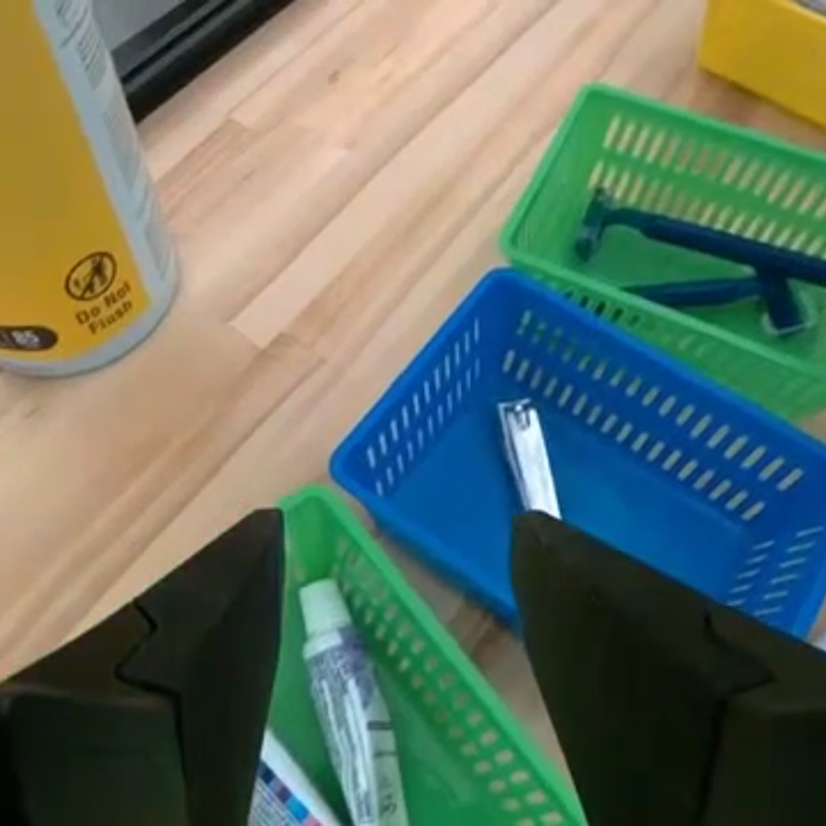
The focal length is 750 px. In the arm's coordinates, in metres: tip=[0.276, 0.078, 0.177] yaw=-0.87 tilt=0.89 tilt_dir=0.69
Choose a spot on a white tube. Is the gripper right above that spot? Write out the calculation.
White tube: pixel (352, 707)
Going straight down, the gripper lands at: (367, 724)
Gap right in the picture ≈ -0.005 m
Gap up in the picture ≈ 0.005 m
Picture right, in the arm's axes = (cos(yaw), sin(yaw)) = (cos(-0.87), sin(-0.87)) = (0.645, -0.764)
Picture up, in the arm's axes = (-sin(yaw), cos(yaw)) = (0.764, 0.645)
Move = gap right · picture right + gap up · picture up = -0.005 · (0.645, -0.764) + 0.005 · (0.764, 0.645) = (0.001, 0.007) m
Goal = tip + move = (0.276, 0.078) + (0.001, 0.007) = (0.277, 0.085) m
Distance to move = √(0.001² + 0.007²) = 0.007 m
Lined up (within 0.02 m)? 0.007 < 0.02, so yes
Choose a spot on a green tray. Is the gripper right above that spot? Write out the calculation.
Green tray: pixel (482, 781)
Going straight down, the gripper lands at: (367, 724)
Gap right in the picture ≈ 0.038 m
Gap up in the picture ≈ -0.017 m
Picture right, in the arm's axes = (cos(yaw), sin(yaw)) = (cos(-0.87), sin(-0.87)) = (0.645, -0.764)
Picture up, in the arm's axes = (-sin(yaw), cos(yaw)) = (0.764, 0.645)
Move = gap right · picture right + gap up · picture up = 0.038 · (0.645, -0.764) + (-0.017) · (0.764, 0.645) = (0.012, -0.040) m
Goal = tip + move = (0.276, 0.078) + (0.012, -0.040) = (0.288, 0.038) m
Distance to move = √(0.012² + (-0.040)²) = 0.042 m
Lined up (within 0.02 m)? 0.042 ≥ 0.02, so no
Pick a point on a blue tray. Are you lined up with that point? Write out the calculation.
Blue tray: pixel (703, 485)
Going straight down, the gripper lands at: (367, 724)
Gap right in the picture ≈ 0.137 m
Gap up in the picture ≈ 0.089 m
Picture right, in the arm's axes = (cos(yaw), sin(yaw)) = (cos(-0.87), sin(-0.87)) = (0.645, -0.764)
Picture up, in the arm's axes = (-sin(yaw), cos(yaw)) = (0.764, 0.645)
Move = gap right · picture right + gap up · picture up = 0.137 · (0.645, -0.764) + 0.089 · (0.764, 0.645) = (0.156, -0.047) m
Goal = tip + move = (0.276, 0.078) + (0.156, -0.047) = (0.432, 0.031) m
Distance to move = √(0.156² + (-0.047)²) = 0.163 m
Lined up (within 0.02 m)? 0.163 ≥ 0.02, so no
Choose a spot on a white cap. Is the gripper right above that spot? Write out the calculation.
White cap: pixel (324, 611)
Going straight down, the gripper lands at: (367, 724)
Gap right in the picture ≈ -0.014 m
Gap up in the picture ≈ 0.039 m
Picture right, in the arm's axes = (cos(yaw), sin(yaw)) = (cos(-0.87), sin(-0.87)) = (0.645, -0.764)
Picture up, in the arm's axes = (-sin(yaw), cos(yaw)) = (0.764, 0.645)
Move = gap right · picture right + gap up · picture up = -0.014 · (0.645, -0.764) + 0.039 · (0.764, 0.645) = (0.021, 0.036) m
Goal = tip + move = (0.276, 0.078) + (0.021, 0.036) = (0.297, 0.114) m
Distance to move = √(0.021² + 0.036²) = 0.042 m
Lined up (within 0.02 m)? 0.042 ≥ 0.02, so no
